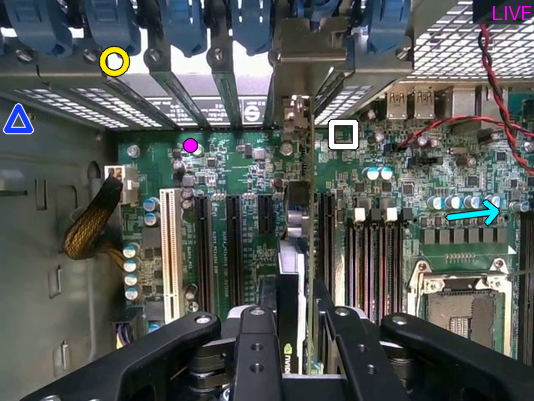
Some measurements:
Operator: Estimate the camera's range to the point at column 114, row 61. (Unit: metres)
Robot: 0.106 m
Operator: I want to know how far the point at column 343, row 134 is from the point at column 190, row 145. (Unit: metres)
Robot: 0.101 m
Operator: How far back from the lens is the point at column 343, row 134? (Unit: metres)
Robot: 0.219 m
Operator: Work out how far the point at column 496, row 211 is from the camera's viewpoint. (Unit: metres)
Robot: 0.226 m
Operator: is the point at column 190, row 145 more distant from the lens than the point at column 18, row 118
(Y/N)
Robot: Y
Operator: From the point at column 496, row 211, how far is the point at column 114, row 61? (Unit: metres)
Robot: 0.247 m
